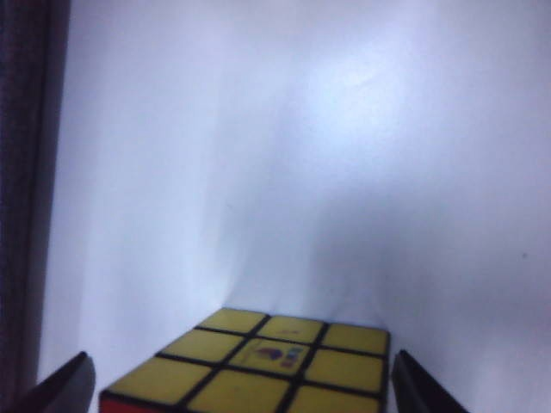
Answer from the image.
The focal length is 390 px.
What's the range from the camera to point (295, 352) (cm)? 10.4 cm
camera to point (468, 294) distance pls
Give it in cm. 11.5 cm
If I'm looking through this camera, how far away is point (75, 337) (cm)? 16.1 cm
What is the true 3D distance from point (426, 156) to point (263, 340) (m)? 0.071 m
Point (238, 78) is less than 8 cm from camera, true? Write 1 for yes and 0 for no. 0
